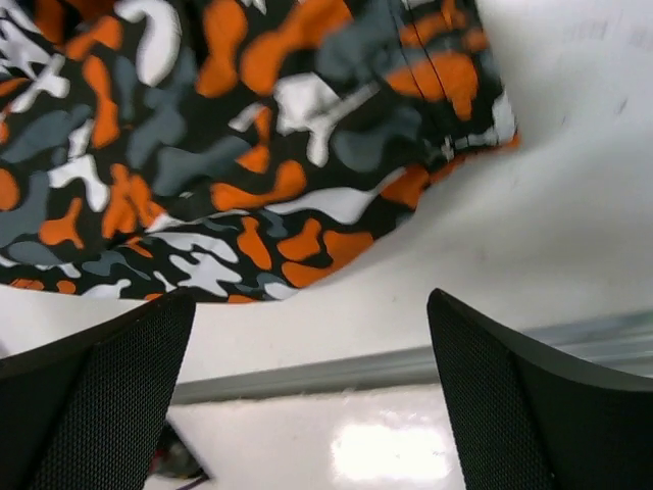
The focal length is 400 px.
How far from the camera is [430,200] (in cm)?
22.5

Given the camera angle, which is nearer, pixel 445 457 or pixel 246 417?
pixel 445 457

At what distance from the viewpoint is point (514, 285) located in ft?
0.750

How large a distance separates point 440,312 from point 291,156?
77mm

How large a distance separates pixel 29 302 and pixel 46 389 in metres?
0.556

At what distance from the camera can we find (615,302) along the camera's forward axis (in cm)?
21.0

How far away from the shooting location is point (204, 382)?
424 mm

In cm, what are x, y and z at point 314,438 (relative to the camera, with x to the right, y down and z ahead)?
(-1.4, 17.4, 37.9)

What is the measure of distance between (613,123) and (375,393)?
0.784 ft

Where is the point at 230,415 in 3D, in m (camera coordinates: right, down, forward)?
(-0.107, 0.173, 0.428)

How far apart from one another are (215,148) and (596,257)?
193 millimetres

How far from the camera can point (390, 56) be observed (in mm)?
143

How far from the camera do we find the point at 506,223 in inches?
8.40

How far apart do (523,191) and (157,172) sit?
178 millimetres

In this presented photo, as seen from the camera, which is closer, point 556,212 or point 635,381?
point 635,381

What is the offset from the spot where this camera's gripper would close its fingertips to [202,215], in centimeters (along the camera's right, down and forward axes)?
(-4.6, -3.3, 1.5)

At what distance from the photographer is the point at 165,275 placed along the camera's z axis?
25.4 cm

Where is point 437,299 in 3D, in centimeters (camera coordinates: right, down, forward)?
(3.8, 1.5, 13.9)

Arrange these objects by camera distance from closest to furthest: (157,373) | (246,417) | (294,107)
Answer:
(157,373) < (294,107) < (246,417)

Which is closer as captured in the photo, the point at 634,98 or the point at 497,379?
the point at 497,379

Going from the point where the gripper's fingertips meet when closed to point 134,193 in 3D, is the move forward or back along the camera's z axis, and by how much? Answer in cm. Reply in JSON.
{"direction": "forward", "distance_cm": 3.7}

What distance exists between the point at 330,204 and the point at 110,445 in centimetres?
10.4

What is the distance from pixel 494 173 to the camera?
204 millimetres

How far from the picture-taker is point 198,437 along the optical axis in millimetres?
481

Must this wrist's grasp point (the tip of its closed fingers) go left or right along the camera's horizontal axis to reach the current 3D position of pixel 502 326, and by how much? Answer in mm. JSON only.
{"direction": "right", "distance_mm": 53}

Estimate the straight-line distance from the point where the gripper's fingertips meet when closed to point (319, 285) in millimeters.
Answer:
140

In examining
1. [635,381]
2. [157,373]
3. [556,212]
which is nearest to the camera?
[635,381]
